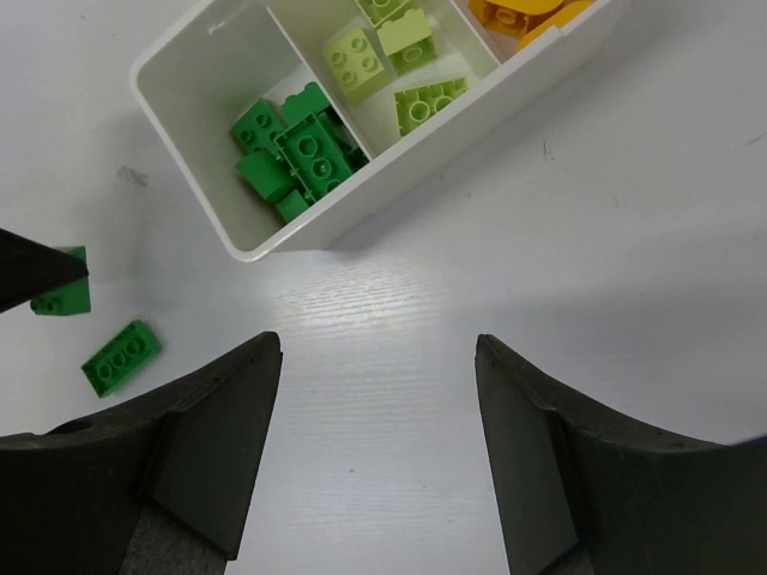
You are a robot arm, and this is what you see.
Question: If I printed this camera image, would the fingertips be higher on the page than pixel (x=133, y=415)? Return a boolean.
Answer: True

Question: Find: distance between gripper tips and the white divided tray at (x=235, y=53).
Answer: 24 centimeters

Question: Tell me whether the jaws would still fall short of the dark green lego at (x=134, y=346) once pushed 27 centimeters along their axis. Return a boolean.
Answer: False

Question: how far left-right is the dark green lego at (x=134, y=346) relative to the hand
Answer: Left by 20 centimeters

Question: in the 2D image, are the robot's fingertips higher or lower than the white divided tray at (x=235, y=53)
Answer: Lower

